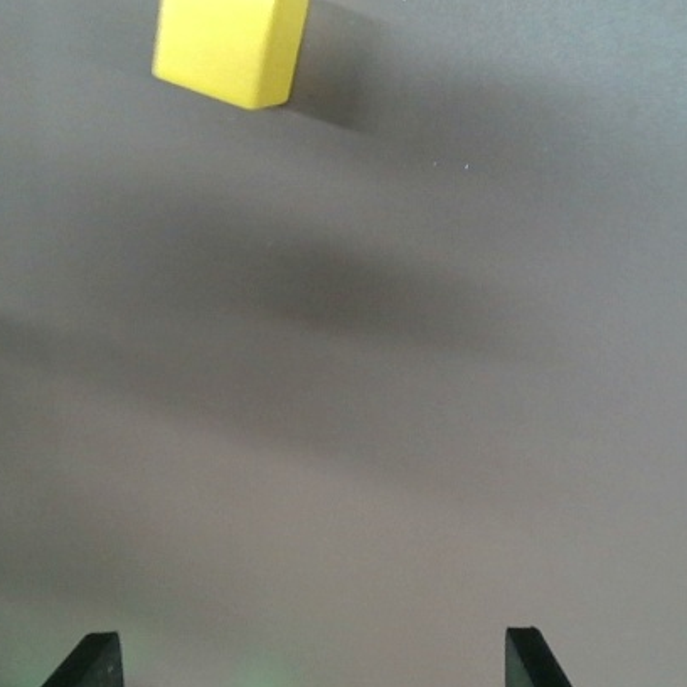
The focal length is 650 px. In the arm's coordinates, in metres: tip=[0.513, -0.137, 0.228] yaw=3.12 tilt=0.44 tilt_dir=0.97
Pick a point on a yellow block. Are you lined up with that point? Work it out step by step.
Yellow block: pixel (228, 47)
Where the gripper would land: (436, 320)
Error right in the image ≈ -0.092 m
Error up in the image ≈ 0.137 m
Image right, in the arm's axes = (cos(yaw), sin(yaw)) = (cos(3.12), sin(3.12)) = (-1.000, 0.022)
Image up, in the arm's axes = (-sin(yaw), cos(yaw)) = (-0.022, -1.000)
Move = error right * image right + error up * image up = -0.092 * (-1.000, 0.022) + 0.137 * (-0.022, -1.000) = (0.089, -0.139) m
New position = tip + move = (0.513, -0.137) + (0.089, -0.139) = (0.602, -0.276) m
Distance to move = sqrt(0.089^2 + (-0.139)^2) = 0.165 m
Lined up (within 0.02 m)? 0.165 >= 0.02, so no
